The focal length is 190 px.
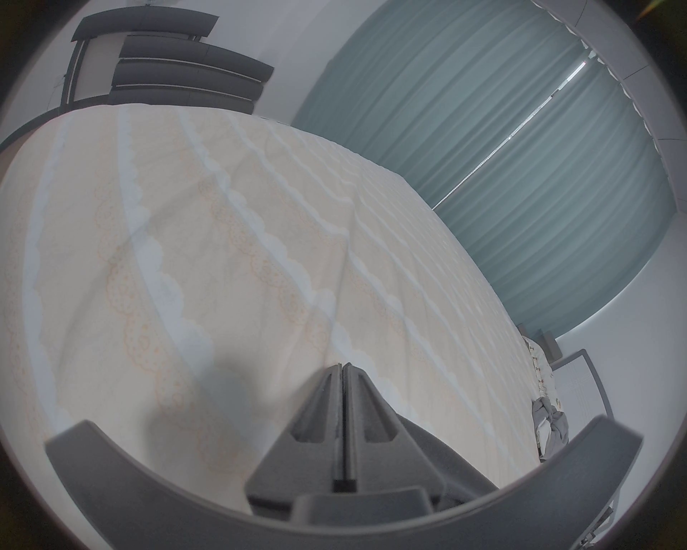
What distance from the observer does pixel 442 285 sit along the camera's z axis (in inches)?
12.59

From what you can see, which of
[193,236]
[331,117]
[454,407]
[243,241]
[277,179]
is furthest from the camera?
[331,117]

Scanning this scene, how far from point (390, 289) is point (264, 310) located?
0.135 m

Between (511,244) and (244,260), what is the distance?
168.8 centimetres

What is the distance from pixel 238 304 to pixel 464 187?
1573mm

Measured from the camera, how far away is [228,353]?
0.251 ft

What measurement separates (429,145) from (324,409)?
1.642 metres

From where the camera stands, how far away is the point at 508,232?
1.086 meters

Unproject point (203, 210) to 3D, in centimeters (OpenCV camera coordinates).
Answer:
(-10.0, -4.6, 10.9)

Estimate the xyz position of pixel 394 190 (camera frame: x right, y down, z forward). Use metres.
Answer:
(0.171, -0.282, 0.577)

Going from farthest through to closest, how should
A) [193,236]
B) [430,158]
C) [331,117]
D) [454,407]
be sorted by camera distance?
[331,117], [430,158], [454,407], [193,236]

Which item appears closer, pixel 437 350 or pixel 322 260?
pixel 322 260

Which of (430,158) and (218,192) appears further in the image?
(430,158)

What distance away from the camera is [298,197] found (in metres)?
0.196

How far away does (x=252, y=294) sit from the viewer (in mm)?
102

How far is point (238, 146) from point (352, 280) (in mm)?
216

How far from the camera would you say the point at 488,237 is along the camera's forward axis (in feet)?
3.887

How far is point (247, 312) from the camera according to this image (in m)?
0.094

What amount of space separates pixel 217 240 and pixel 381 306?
0.473 feet

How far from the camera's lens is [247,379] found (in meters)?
0.075

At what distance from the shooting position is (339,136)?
4.828 feet

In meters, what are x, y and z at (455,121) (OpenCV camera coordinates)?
(0.819, -1.118, 0.977)

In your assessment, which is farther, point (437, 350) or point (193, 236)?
point (437, 350)
